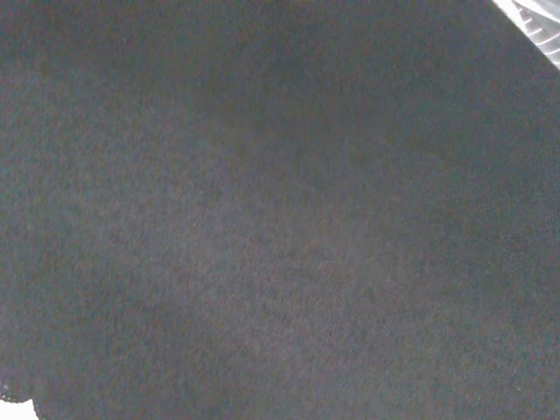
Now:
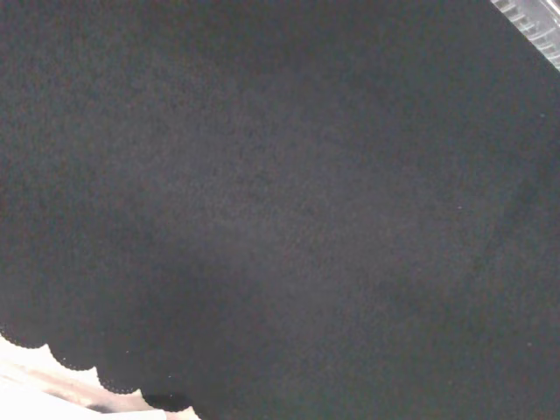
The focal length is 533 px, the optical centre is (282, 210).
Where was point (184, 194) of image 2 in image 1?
[231, 268]
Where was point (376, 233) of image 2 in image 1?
[456, 333]
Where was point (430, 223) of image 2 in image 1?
[529, 325]
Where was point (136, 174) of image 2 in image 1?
[185, 243]
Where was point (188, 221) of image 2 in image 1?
[234, 300]
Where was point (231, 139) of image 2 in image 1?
[284, 208]
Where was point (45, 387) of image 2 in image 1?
out of view
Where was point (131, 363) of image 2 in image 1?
out of view
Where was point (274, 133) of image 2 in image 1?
[331, 202]
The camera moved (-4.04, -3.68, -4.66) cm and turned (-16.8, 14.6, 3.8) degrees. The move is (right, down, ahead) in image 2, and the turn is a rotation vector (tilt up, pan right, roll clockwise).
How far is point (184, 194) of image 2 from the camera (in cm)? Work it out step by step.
In image 1: (231, 268)
Lens distortion: small
Without the rotation = (231, 268) rotated by (16.8, -14.6, -3.8) degrees = (84, 117)
Disparity in x = 84 − 184 = -100 px
Pixels from centre = 84 − 282 = -198 px
Depth = (focal length × move right − pixels from centre × move ahead) / disparity = (533 × (-4.04) − (-198) × (-4.66)) / (-100) = (-2153.32 − 922.68) / (-100) = -3076 / (-100) = 30.8 cm
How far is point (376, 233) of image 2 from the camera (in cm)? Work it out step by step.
In image 1: (456, 333)
Lens distortion: small
Without the rotation = (456, 333) rotated by (16.8, -14.6, -3.8) degrees = (314, 165)
Disparity in y = 165 − 233 = -68 px
Pixels from centre = 165 − 210 = -45 px
Depth = (focal length × move down − pixels from centre × move ahead) / disparity = (533 × (-3.68) − (-45) × (-4.66)) / (-68) = (-1961.44 − 209.7) / (-68) = -2171.14 / (-68) = 31.9 cm
